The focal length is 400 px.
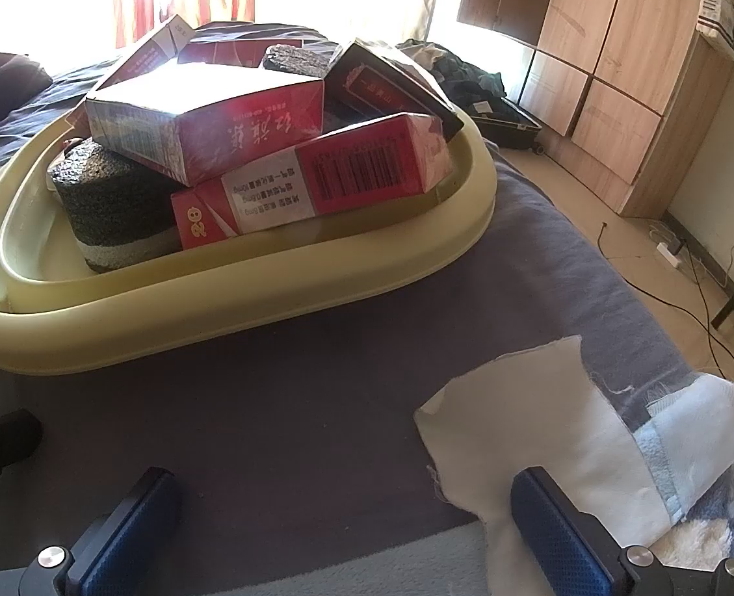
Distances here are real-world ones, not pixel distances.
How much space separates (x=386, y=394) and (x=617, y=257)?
4.174 ft

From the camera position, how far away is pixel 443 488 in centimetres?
11.5

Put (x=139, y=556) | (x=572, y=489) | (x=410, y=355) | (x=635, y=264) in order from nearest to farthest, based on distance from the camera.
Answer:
(x=139, y=556) < (x=572, y=489) < (x=410, y=355) < (x=635, y=264)

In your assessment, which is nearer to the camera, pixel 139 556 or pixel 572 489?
pixel 139 556

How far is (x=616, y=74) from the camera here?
114.3cm

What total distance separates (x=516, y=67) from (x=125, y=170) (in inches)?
77.59

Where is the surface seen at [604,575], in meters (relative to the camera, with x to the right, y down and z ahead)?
(0.051, 0.055, 0.059)

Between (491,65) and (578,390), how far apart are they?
2.04 meters

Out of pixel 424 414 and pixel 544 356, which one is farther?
pixel 544 356

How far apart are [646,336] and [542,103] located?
172.3cm

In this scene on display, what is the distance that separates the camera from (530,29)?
1.44m

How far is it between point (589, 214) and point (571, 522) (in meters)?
1.45

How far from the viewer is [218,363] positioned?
0.14 meters

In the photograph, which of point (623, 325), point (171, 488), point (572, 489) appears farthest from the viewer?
point (623, 325)

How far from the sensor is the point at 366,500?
0.11 meters

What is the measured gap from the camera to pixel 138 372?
12.9cm

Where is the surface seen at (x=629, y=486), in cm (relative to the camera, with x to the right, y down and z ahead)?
(10.4, 6.8, 12.0)

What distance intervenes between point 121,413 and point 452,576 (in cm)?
12.0

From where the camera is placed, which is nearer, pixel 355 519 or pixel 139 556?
pixel 139 556

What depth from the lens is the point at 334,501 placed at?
0.11 metres

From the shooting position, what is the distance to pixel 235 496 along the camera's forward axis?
10.4 centimetres

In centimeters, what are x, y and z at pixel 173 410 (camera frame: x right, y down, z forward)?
(-6.5, 3.6, 12.1)

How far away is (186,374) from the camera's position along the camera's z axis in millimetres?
132
